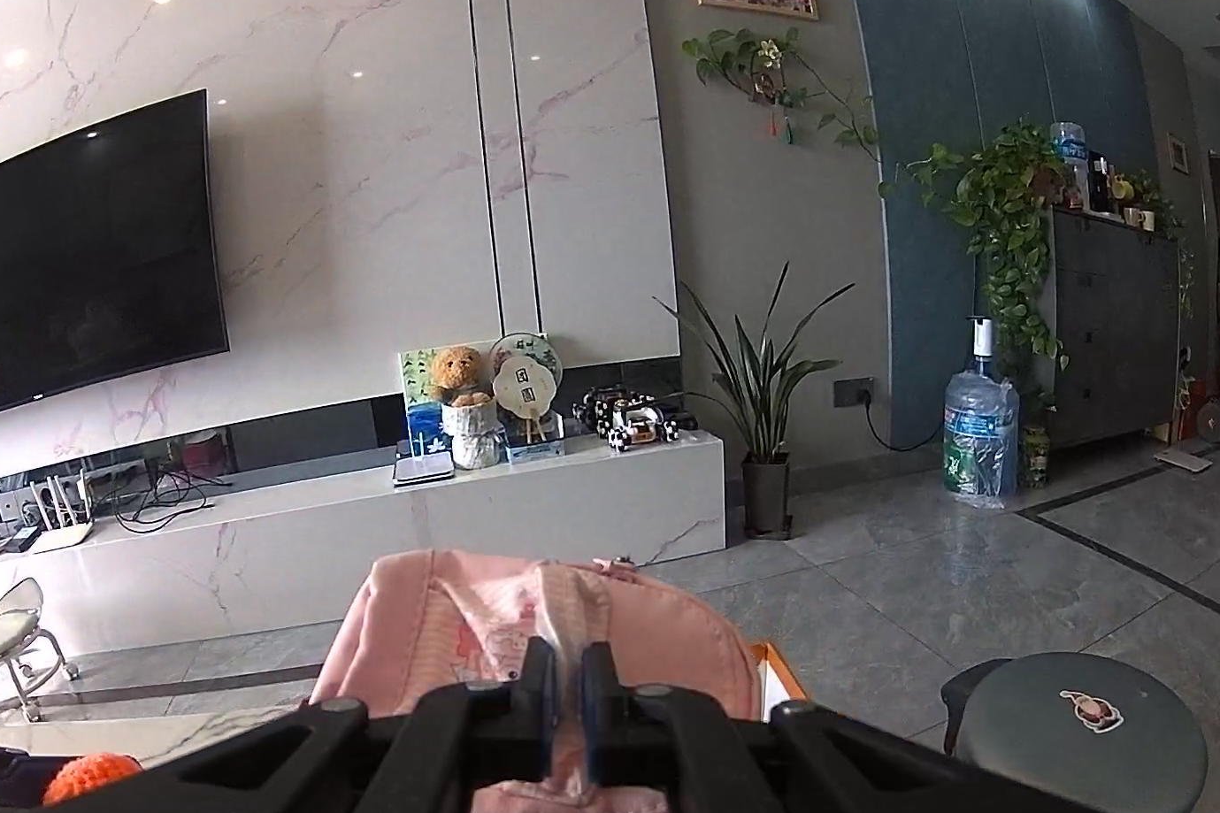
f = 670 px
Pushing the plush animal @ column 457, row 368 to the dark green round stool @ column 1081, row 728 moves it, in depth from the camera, closer
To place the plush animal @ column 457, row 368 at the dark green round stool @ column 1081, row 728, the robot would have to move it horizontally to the right in the image.
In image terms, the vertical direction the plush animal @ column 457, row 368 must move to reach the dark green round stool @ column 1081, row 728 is down.
